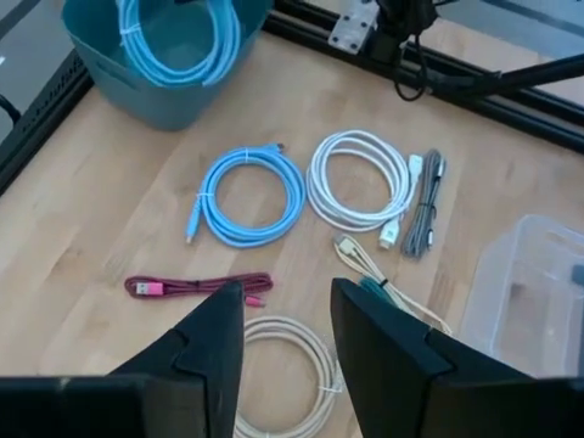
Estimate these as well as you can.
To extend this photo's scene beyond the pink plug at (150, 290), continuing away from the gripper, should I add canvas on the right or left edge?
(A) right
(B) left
(B)
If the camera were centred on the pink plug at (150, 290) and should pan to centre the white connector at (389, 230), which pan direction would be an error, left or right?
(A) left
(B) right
(A)
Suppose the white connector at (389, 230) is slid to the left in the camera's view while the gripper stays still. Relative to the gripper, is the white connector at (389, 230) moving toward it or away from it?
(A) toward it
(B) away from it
(A)
